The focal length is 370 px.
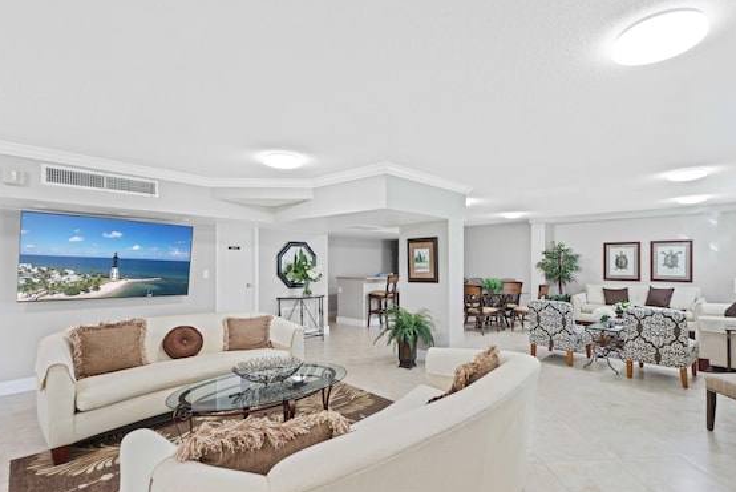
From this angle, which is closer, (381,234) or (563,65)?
(563,65)

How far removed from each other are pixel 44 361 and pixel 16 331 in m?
1.95

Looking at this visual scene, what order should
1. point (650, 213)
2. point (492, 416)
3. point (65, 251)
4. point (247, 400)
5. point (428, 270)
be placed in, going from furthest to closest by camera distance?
1. point (650, 213)
2. point (428, 270)
3. point (65, 251)
4. point (247, 400)
5. point (492, 416)

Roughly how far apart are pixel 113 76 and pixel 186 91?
0.38 meters

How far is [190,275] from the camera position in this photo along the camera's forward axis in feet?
17.6

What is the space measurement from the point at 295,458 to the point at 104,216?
4.55m

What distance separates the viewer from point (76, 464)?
2.65 meters

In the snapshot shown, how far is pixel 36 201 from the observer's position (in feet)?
12.6

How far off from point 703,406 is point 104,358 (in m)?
5.52

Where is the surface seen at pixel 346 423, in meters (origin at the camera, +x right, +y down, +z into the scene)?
(-0.08, 0.65, 1.36)

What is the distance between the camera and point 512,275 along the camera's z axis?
922 centimetres

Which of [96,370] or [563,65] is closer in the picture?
[563,65]

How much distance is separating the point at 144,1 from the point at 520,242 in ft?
29.1

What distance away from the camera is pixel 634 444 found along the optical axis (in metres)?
2.65

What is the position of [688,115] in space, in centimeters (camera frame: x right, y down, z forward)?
(236, -96, 265)

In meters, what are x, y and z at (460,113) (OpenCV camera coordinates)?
(0.69, -0.96, 2.74)

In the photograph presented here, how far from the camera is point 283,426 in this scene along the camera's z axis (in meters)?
1.25

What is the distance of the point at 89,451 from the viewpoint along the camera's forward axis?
2.85 m

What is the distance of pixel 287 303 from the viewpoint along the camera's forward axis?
22.4ft

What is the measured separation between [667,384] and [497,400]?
384cm

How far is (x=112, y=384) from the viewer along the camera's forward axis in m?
3.01

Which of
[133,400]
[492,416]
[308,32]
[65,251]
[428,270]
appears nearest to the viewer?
[492,416]

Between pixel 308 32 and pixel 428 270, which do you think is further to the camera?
pixel 428 270
